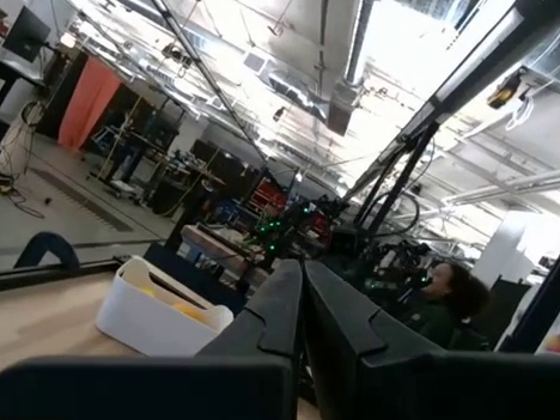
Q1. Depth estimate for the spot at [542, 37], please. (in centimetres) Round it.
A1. 177 cm.

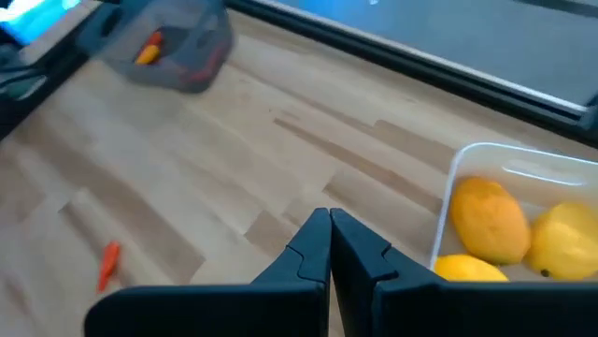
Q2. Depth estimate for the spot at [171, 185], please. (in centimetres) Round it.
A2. 39 cm.

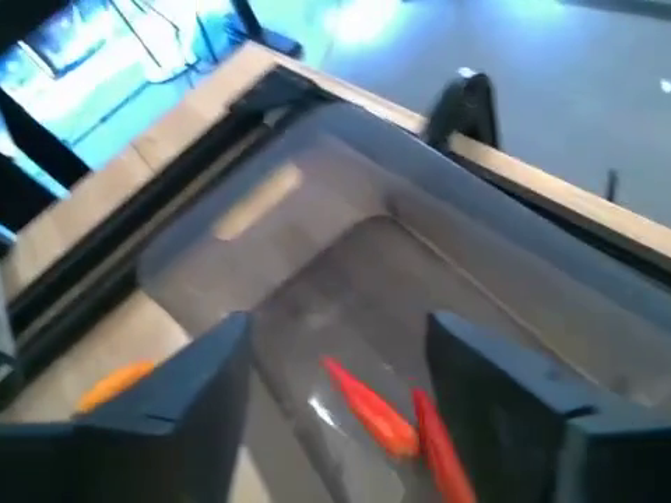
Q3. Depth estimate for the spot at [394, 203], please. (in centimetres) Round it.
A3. 29 cm.

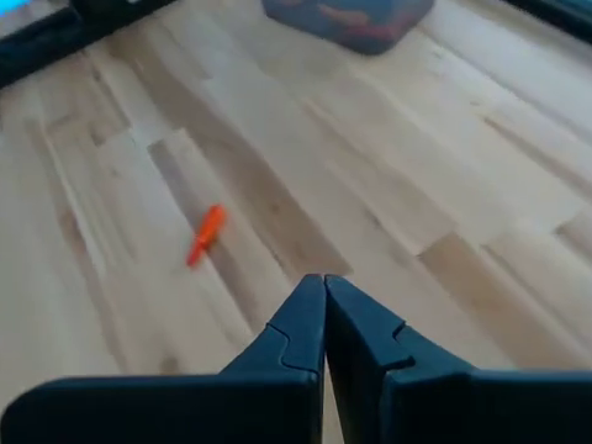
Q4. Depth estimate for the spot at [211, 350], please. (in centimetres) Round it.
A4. 29 cm.

